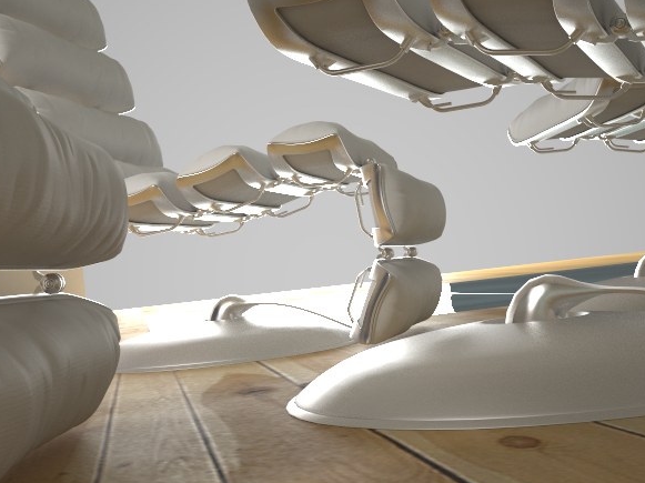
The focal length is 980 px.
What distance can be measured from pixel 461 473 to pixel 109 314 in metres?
0.52

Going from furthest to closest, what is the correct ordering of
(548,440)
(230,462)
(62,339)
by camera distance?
(62,339) > (230,462) > (548,440)

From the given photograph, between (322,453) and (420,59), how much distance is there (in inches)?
18.5

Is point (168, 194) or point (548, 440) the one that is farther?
point (168, 194)

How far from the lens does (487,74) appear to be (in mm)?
1150

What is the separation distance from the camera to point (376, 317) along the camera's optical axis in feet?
5.13

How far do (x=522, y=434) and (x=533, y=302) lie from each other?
0.94ft

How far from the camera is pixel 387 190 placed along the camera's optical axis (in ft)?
5.13

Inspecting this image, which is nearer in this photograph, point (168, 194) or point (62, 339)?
point (62, 339)

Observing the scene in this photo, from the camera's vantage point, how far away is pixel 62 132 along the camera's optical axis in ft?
2.60

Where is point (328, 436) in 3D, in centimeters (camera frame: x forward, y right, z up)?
(84, 0, -17)

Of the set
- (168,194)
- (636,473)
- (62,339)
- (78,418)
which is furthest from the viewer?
(168,194)

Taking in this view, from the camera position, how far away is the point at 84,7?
84.3 inches

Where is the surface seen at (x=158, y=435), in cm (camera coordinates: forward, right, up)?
(95, -16, -19)

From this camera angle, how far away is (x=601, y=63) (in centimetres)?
104

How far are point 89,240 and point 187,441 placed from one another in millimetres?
202

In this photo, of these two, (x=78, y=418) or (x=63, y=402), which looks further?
(x=78, y=418)

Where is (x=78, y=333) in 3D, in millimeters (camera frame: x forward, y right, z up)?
(880, -218, -82)

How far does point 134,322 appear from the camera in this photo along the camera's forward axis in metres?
4.17

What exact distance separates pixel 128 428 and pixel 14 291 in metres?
6.36

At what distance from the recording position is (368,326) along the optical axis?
1562mm

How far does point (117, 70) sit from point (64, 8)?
0.56 ft

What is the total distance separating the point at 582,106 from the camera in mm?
1629
